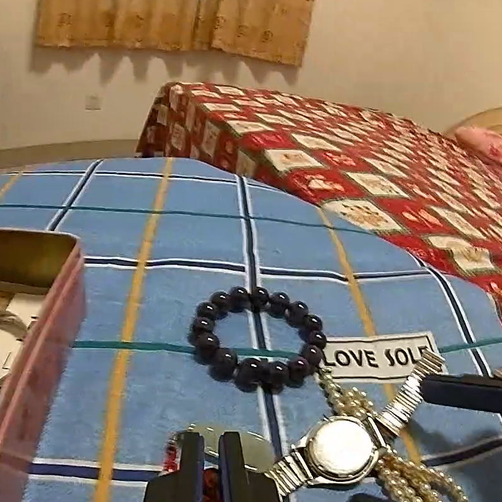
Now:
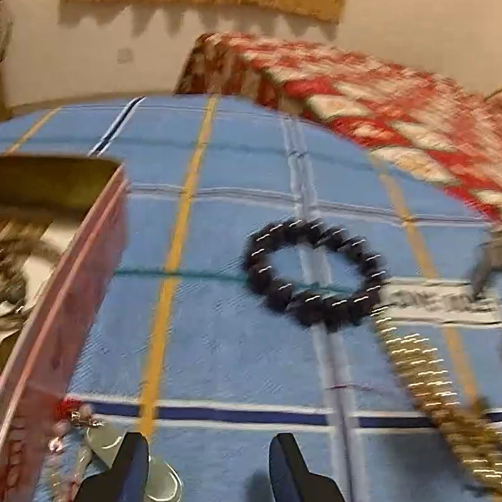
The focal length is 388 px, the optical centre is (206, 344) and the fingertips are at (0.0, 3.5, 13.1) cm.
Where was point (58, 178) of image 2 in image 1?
[21, 250]
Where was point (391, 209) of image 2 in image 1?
[336, 268]
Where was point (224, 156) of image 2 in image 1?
[177, 223]
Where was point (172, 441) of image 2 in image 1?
[128, 499]
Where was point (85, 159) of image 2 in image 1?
[45, 234]
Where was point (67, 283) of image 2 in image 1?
[31, 363]
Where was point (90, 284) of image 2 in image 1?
[51, 359]
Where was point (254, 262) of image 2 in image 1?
[203, 331]
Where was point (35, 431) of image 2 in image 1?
[8, 493]
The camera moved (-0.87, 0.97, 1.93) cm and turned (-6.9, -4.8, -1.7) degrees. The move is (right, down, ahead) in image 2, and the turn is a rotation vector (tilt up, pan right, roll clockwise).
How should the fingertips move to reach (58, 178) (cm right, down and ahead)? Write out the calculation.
In image 1: (21, 250)
Lens distortion: too large to triangulate
Depth by eye ≈ 19.7 cm
Right of the camera ≈ -8.5 cm
Down from the camera ≈ -9.6 cm
From the fingertips = (right, down, depth) - fingertips = (-8.5, -9.6, 19.7) - (0.0, 3.5, 13.1) = (-8.5, -13.1, 6.6) cm
Between the fingers? no
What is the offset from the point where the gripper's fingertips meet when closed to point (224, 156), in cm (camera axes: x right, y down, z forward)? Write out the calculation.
In image 1: (177, 223)
Lens distortion: too large to triangulate
Depth by eye ≈ 27.8 cm
Right of the camera ≈ 1.4 cm
Down from the camera ≈ -14.8 cm
From the fingertips = (right, down, depth) - fingertips = (1.4, -14.8, 27.8) - (0.0, 3.5, 13.1) = (1.4, -18.3, 14.7) cm
Between the fingers? no
